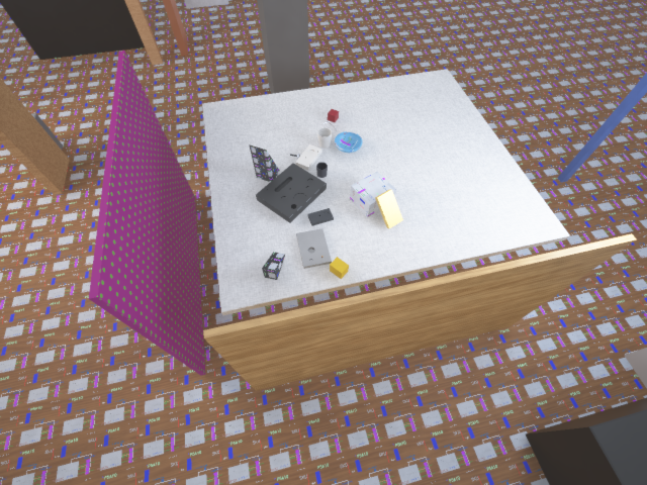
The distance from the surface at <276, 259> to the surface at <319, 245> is 15 cm.
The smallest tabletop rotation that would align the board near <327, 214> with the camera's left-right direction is 20°.
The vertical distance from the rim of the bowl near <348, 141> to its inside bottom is 3 cm.
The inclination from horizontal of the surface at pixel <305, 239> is 0°.
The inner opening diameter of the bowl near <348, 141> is 10 cm.
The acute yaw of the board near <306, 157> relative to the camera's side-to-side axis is 62°.
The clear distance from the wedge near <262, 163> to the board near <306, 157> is 7 cm.
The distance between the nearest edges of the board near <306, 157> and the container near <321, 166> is 4 cm.
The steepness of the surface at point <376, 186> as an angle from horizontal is 0°.
